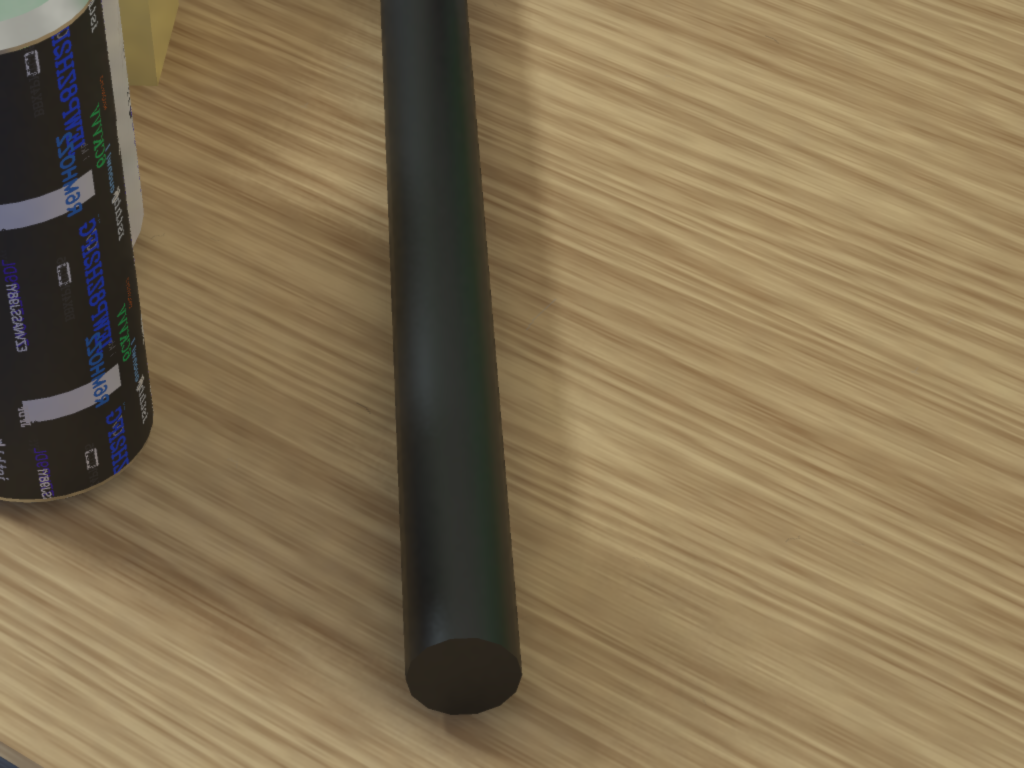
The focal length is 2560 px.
Range to the point at (660,602)? Measure in inches.
Answer: 22.9 inches.
Range to the point at (569,311)? Measure in inches.
Answer: 25.9 inches.
Range to the point at (635,232)? Measure in inches.
Answer: 26.8 inches.
Range to the point at (630,159)? Measure in inches.
Answer: 27.7 inches.
Range to the point at (31,228)? Measure in inches.
Answer: 21.5 inches.
